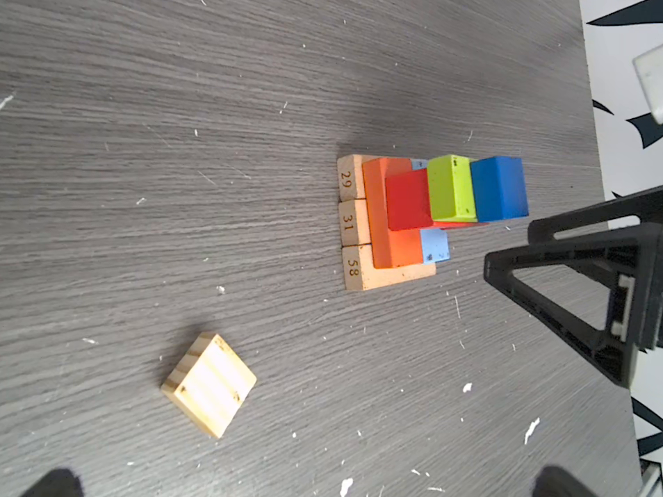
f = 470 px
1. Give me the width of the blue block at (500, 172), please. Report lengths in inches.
About 1.1 inches.
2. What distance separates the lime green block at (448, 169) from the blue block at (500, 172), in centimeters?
~2.5 centimeters
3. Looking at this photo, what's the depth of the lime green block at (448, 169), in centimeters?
Estimated at 23.0 centimeters.
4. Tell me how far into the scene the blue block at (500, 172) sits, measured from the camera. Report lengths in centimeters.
I'd estimate 22.9 centimeters.
